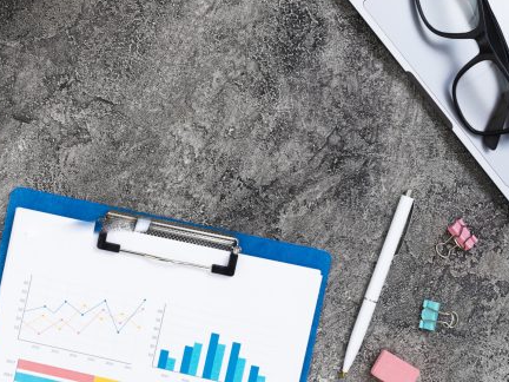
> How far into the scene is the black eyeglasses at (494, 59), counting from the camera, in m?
Estimated at 0.708 m.
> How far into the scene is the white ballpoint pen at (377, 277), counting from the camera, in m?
Estimated at 0.746 m.
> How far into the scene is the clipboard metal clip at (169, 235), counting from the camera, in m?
Estimated at 0.734 m.
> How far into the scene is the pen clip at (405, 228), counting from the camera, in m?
Estimated at 0.750 m.
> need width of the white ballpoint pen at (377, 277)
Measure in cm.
That'd be about 0.9 cm.
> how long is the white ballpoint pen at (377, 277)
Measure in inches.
Somewhere around 5.6 in.
